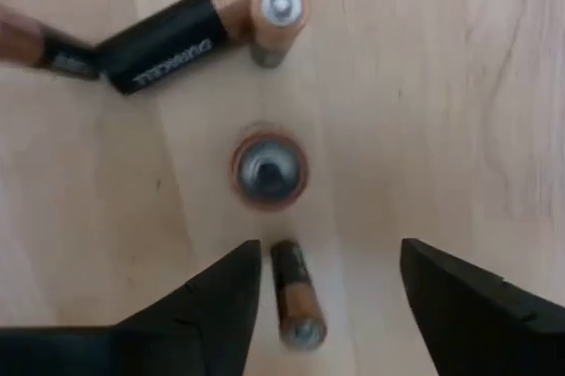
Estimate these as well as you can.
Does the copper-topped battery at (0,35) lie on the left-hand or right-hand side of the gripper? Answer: Left!
